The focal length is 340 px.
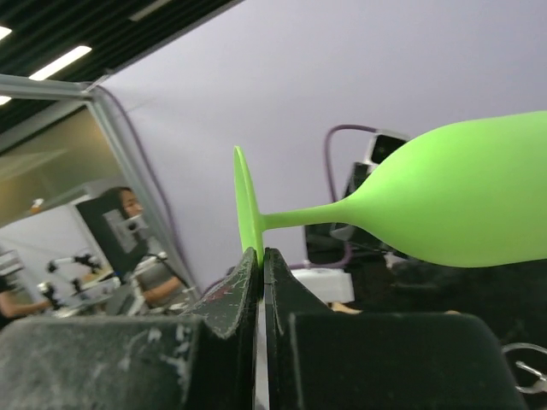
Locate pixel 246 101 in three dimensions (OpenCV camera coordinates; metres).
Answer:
(-0.062, -0.246, 0.771)

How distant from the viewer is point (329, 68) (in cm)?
72.1

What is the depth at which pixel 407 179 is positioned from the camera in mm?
152

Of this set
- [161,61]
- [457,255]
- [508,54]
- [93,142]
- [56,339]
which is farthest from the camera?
[93,142]

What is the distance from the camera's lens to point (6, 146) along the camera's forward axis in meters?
3.760

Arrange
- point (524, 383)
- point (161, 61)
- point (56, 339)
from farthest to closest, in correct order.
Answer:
point (161, 61)
point (524, 383)
point (56, 339)

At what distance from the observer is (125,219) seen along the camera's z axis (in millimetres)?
899

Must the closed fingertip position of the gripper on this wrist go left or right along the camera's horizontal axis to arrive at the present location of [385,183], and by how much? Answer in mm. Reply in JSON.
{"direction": "right", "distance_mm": 57}

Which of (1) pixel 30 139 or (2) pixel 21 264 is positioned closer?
(2) pixel 21 264

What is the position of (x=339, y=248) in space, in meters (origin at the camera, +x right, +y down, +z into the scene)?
(0.098, 0.060, 0.496)

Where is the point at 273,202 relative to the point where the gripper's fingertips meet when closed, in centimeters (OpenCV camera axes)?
(0.3, -3.2, 67.8)

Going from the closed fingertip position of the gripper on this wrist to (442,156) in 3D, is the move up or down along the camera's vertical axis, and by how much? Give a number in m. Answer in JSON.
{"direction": "up", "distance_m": 0.043}

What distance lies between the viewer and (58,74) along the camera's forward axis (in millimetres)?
3140

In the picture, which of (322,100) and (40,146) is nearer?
(322,100)

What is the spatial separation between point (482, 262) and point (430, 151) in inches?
2.21

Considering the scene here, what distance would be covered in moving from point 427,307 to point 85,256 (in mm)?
3349

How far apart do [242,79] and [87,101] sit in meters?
0.377

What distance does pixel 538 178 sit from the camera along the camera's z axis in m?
0.129

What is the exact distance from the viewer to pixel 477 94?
2.247ft

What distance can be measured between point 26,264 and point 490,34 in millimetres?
3898

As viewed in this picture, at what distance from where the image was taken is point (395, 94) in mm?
713

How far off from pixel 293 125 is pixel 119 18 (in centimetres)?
267.0

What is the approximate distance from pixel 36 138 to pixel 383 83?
4159 mm

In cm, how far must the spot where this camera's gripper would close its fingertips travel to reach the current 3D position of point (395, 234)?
6.3

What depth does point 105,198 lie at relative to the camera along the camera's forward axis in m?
0.871

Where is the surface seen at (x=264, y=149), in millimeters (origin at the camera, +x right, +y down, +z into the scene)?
(-21, -137, 795)

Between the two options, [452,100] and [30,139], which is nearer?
[452,100]
